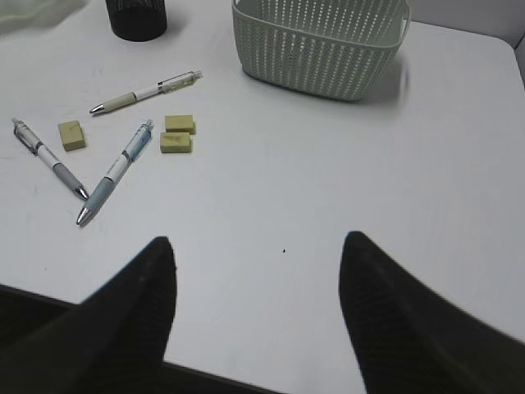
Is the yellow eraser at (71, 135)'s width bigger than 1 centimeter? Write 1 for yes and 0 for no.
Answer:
1
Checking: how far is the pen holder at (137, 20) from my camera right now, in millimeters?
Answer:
534 millimeters
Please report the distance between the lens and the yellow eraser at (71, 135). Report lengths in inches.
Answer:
16.7 inches
